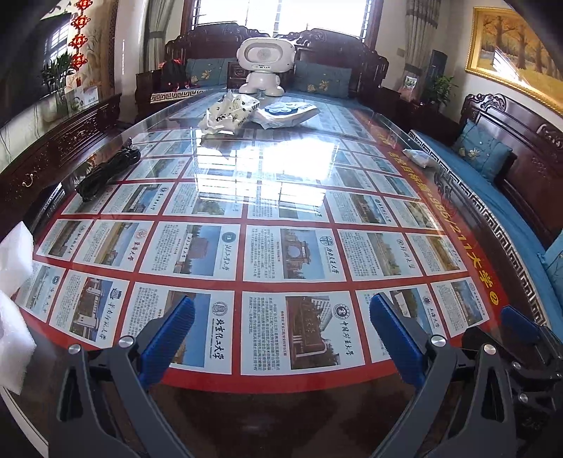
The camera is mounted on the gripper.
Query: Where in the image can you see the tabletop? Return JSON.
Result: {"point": [282, 384]}
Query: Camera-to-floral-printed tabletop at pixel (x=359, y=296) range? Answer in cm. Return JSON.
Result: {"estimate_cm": null}
